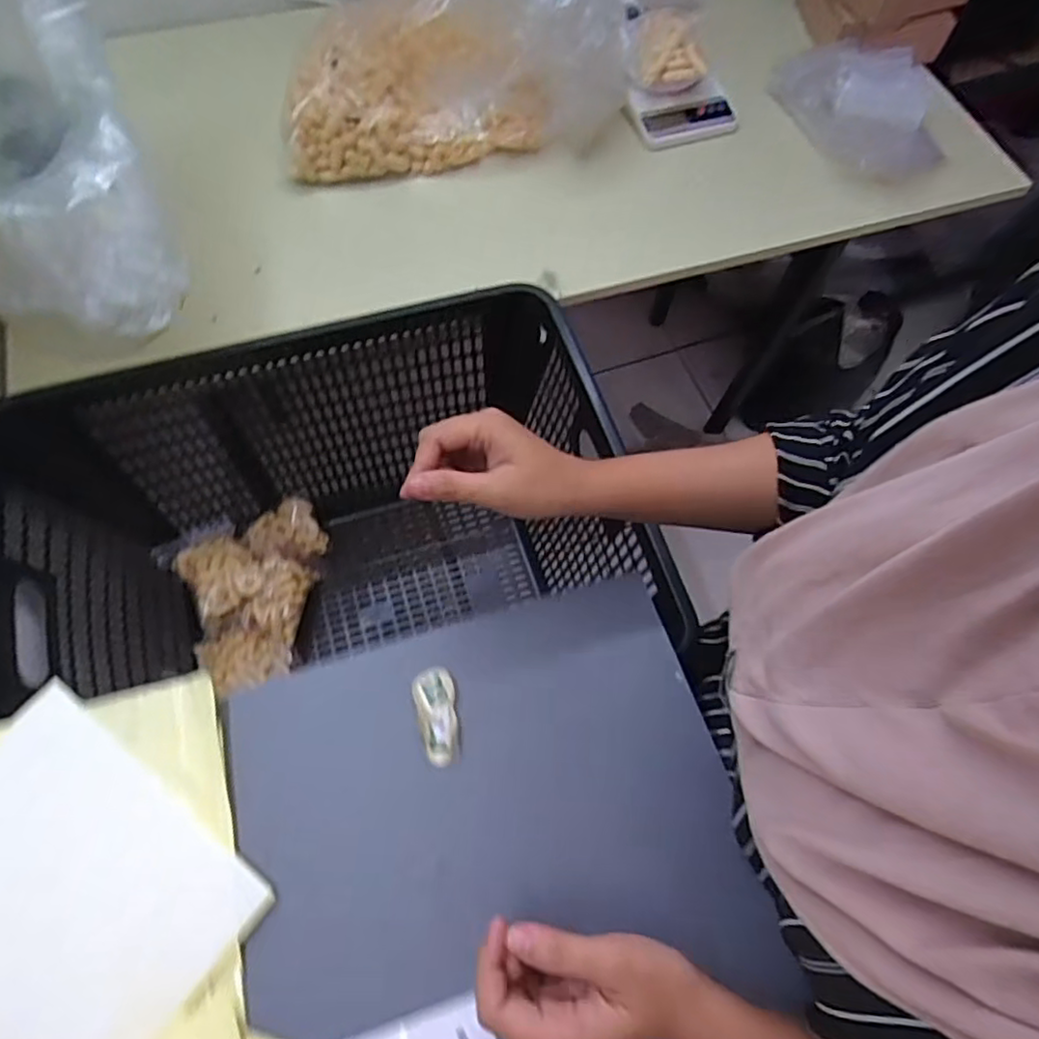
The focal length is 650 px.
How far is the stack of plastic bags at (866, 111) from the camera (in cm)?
82.6
